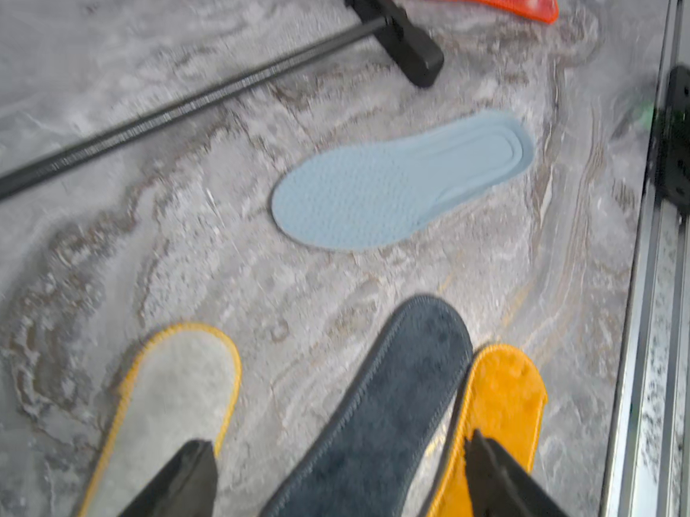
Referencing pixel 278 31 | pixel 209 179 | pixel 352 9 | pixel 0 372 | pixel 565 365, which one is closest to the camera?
pixel 0 372

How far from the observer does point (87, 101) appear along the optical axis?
27.6 centimetres

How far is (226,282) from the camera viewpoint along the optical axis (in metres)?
0.26

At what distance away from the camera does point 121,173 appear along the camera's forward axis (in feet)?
0.88

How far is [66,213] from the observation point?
25.1 centimetres

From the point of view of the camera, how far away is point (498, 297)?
1.026 ft

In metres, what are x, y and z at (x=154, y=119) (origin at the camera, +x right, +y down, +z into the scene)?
(-0.138, -0.095, 0.284)

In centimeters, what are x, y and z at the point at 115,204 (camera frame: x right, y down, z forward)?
(-15.1, -3.3, 26.0)

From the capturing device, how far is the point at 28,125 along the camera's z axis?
261 millimetres

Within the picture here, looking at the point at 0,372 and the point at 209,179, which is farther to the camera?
the point at 209,179

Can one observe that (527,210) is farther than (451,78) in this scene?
No

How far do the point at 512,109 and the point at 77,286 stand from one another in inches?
15.07

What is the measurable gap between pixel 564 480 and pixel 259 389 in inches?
8.59

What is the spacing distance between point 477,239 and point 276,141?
0.581 feet

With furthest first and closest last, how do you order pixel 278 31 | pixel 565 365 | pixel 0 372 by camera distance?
pixel 278 31
pixel 565 365
pixel 0 372

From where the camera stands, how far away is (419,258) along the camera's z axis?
0.30 m

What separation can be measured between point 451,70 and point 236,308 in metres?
0.29

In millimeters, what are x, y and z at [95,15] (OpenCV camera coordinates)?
(-192, -175, 297)

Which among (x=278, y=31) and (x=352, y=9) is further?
(x=352, y=9)

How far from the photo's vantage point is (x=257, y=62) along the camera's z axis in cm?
32.2

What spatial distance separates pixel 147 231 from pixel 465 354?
230mm

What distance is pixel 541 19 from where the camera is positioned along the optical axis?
42.9 cm

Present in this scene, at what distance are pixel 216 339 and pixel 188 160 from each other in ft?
0.41
